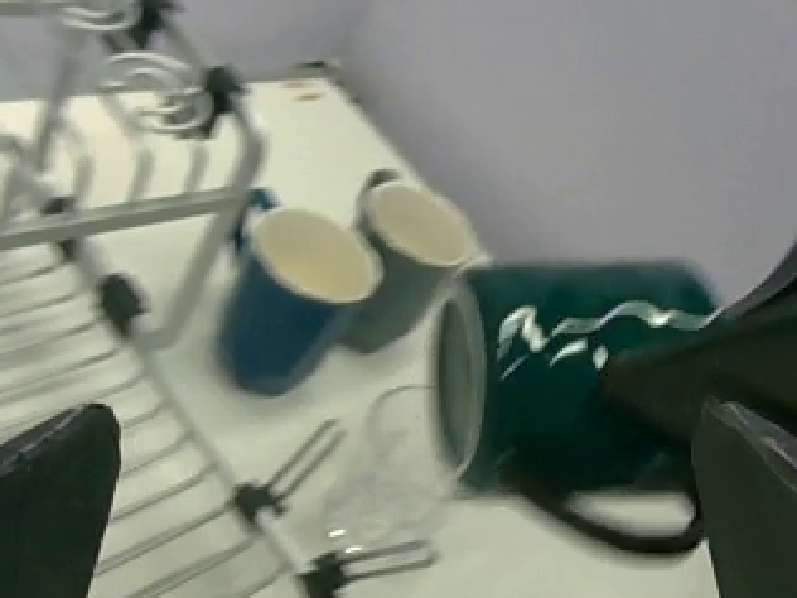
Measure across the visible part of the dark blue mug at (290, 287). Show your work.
True span ≈ 12.6 cm
Opposite edges: (240, 387), (325, 218)
Span in the image = √((325 - 240)² + (387 - 218)²) = 189 px
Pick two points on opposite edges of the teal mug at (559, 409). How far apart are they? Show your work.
True span ≈ 8.3 cm
Opposite edges: (543, 506), (585, 265)
Span in the image = √((585 - 543)² + (506 - 265)²) = 245 px
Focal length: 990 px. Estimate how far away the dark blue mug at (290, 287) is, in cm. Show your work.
Depth = focal length × true span / span in the image = 990 × 12.6 / 189 = 66.0 cm
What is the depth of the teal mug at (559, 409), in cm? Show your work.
Depth = focal length × true span / span in the image = 990 × 8.3 / 245 = 33.5 cm
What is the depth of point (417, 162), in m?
1.018
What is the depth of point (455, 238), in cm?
71.6
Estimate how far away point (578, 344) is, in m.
0.322
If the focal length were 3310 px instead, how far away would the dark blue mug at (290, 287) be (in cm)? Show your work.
Depth = focal length × true span / span in the image = 3310 × 12.6 / 189 = 220.7 cm
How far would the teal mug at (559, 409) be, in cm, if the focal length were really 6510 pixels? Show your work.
Depth = focal length × true span / span in the image = 6510 × 8.3 / 245 = 220.5 cm
